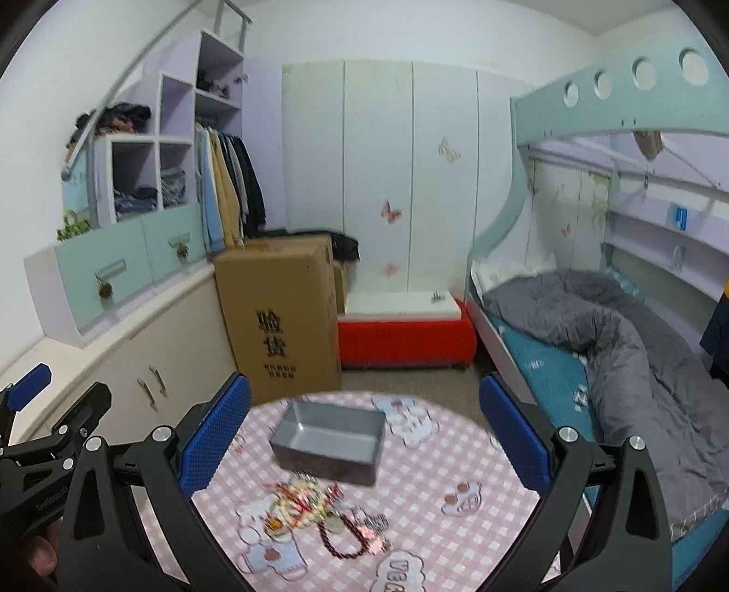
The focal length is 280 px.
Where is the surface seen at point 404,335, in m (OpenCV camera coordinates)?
(0.213, 0.212, 1.498)

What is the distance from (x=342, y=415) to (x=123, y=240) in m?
0.84

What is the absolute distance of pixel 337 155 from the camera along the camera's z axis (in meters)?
1.48

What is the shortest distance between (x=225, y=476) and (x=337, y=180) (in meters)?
1.53

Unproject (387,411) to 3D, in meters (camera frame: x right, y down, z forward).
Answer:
(0.040, 0.197, 0.459)

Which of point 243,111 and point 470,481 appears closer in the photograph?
point 470,481

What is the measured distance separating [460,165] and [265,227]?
3.897 ft

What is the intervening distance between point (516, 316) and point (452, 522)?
3.823ft

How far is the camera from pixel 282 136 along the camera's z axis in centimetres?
142.5

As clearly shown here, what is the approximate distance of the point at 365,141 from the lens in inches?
56.86

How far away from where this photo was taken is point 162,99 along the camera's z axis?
0.81m

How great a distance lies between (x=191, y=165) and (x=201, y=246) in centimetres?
36.8

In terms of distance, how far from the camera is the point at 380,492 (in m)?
0.32

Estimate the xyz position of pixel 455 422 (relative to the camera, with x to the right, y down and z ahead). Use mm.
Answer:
(150, 209, 420)

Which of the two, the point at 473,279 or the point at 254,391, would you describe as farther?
the point at 473,279

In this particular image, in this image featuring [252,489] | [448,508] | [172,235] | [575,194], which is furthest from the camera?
[575,194]

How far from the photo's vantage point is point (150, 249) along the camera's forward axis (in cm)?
77.2

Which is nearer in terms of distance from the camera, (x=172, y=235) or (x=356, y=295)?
(x=172, y=235)

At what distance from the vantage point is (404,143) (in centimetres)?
144.0

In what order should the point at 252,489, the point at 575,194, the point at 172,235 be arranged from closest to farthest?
the point at 252,489
the point at 172,235
the point at 575,194

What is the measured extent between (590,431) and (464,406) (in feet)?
2.55

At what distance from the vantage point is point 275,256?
3.230ft

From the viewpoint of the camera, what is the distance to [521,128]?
4.094 feet
